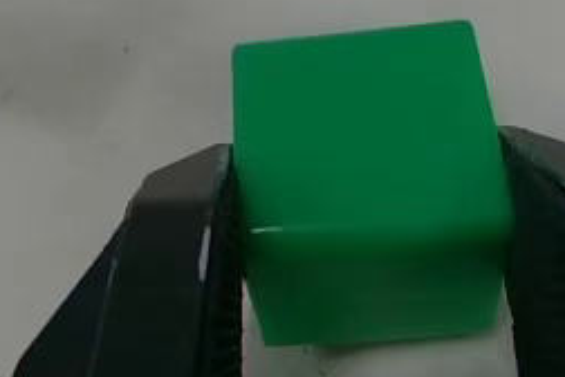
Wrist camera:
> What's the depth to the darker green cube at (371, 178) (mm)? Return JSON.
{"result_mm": 89}
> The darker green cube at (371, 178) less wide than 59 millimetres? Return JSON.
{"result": true}
